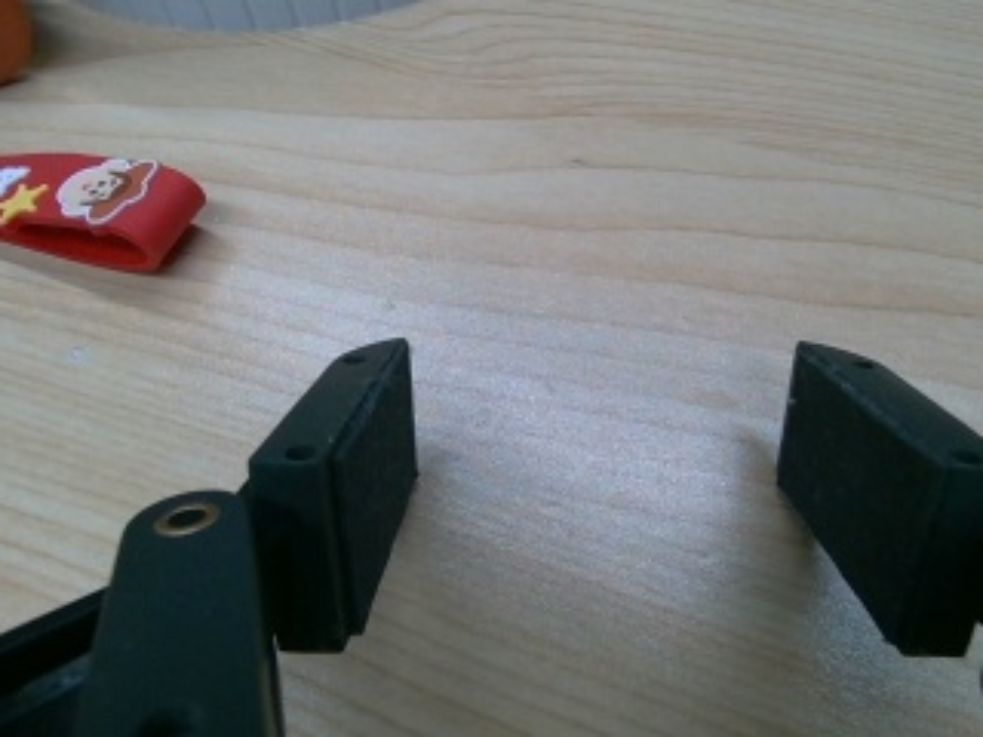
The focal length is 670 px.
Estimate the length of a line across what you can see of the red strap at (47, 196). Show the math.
True span ≈ 1.8 cm
Opposite edges: (43, 249), (52, 154)
Span in pixels = √((52 - 43)² + (249 - 154)²) = 95 px
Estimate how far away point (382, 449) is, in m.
0.079
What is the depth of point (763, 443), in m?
0.110
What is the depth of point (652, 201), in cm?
13.6
